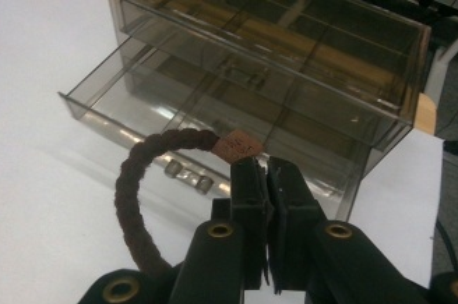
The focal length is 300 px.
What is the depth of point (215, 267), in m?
0.06
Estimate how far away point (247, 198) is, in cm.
8.3
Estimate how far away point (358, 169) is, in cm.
22.7
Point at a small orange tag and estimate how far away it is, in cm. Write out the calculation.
Position in the image: (236, 147)
Edge pixels: (213, 153), (256, 139)
Apparent size = √((256 - 213)² + (153 - 139)²) = 45 px
Physical size ≈ 1.9 cm
Distance from the camera = focal length × physical size / apparent size = 300 × 1.9 / 45 = 12.7 cm
